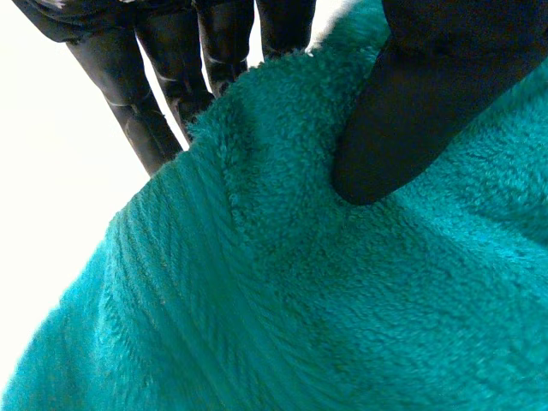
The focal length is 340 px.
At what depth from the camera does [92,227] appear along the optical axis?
40.6 centimetres

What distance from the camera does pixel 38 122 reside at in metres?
0.517

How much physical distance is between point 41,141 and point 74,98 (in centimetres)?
8.8

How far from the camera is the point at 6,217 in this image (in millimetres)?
506

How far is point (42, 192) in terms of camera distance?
1.749 ft

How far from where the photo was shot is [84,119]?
0.561 meters

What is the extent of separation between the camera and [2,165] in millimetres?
493

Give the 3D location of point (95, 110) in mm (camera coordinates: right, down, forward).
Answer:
(-307, -167, 572)

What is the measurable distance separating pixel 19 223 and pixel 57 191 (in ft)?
0.263

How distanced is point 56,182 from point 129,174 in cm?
13.7

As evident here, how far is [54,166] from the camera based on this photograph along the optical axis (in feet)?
1.772

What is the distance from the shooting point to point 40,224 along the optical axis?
0.461 m

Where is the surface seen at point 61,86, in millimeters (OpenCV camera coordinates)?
(-341, -196, 533)

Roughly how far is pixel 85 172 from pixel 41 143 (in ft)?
0.251
